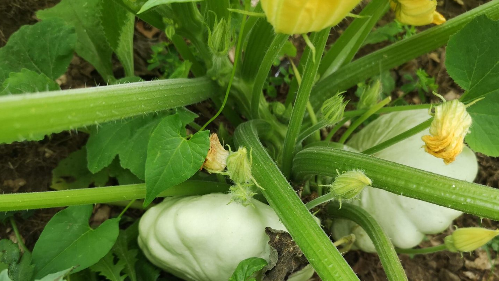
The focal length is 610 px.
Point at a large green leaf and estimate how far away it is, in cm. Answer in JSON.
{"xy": [494, 80], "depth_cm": 54.2}
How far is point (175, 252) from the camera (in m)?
0.57
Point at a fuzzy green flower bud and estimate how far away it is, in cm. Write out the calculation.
Location: (469, 239)
Edges: (444, 244), (498, 232)
Size in pixels = sqrt((498 - 444)^2 + (244 - 232)^2) = 55 px
Real size: about 5.1 cm
Depth = focal length * real size / size in pixels = 610 * 5.1 / 55 = 56.6 cm
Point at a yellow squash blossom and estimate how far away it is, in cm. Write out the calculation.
Location: (447, 131)
Edges: (438, 157), (458, 100)
Size in pixels = sqrt((458 - 438)^2 + (157 - 100)^2) = 60 px
Real size: about 4.7 cm
Depth = focal length * real size / size in pixels = 610 * 4.7 / 60 = 47.8 cm
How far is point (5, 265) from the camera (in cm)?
53.8
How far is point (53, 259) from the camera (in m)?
0.54
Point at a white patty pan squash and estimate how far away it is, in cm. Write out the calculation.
Location: (209, 239)
Edges: (139, 227), (312, 269)
Size in pixels = sqrt((312 - 139)^2 + (269 - 227)^2) = 178 px
Real size: about 16.2 cm
Depth = focal length * real size / size in pixels = 610 * 16.2 / 178 = 55.5 cm
